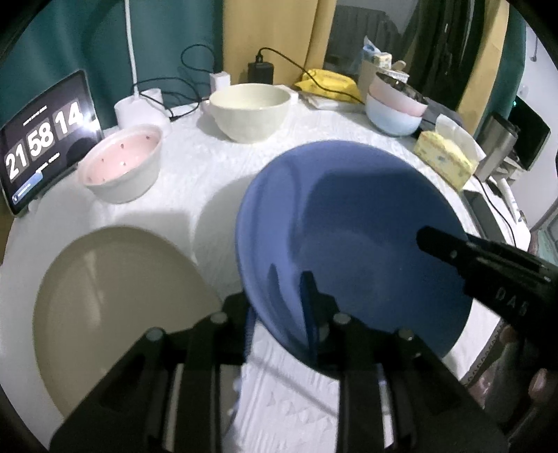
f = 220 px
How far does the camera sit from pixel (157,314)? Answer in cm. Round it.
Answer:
Somewhere near 14 cm.
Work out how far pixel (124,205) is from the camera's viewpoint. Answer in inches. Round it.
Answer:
Its depth is about 8 in.
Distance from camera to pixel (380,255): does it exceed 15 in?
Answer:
No.
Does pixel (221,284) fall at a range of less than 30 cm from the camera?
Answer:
Yes.
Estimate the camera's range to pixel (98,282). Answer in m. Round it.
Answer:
It's 0.14 m away.
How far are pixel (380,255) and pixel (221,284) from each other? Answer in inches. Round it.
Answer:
Around 5 in.
